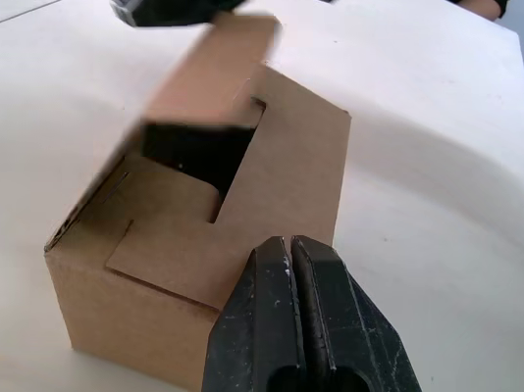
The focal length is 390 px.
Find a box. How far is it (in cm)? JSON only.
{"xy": [170, 195], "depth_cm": 10.2}
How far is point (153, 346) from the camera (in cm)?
10.6
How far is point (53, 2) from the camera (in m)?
0.290
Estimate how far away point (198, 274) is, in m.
0.090
